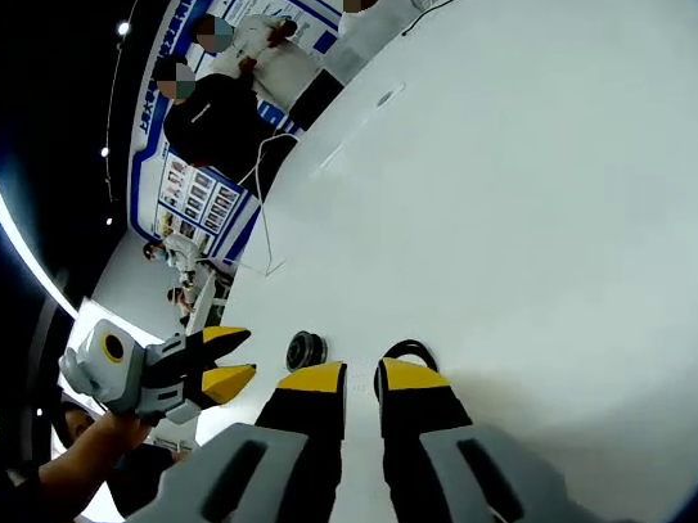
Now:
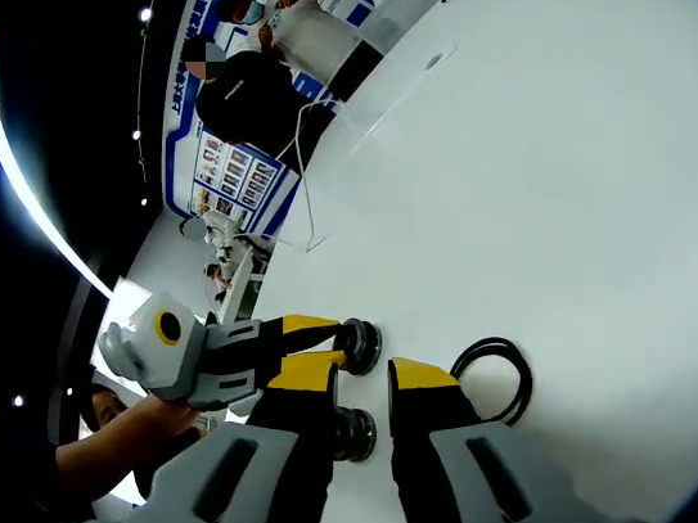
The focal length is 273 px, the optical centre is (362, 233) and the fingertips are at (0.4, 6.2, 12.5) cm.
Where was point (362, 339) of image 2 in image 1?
[309, 347]
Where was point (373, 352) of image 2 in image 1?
[319, 359]
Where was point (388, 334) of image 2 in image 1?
[333, 344]
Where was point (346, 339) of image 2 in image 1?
[297, 348]
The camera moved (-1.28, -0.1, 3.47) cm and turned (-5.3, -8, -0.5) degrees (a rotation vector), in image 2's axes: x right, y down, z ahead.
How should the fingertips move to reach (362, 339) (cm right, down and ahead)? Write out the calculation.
Same point in image 1: (309, 347)
Lens distortion: too large to triangulate
Depth ~ 18.1 cm
Right of the camera ~ 0.0 cm
Down from the camera ~ 7.4 cm
Offset = (right, down, depth) - fingertips = (0.0, 7.4, 18.1) - (0.4, 6.2, 12.5) = (-0.4, 1.2, 5.6) cm
Between the fingers? no
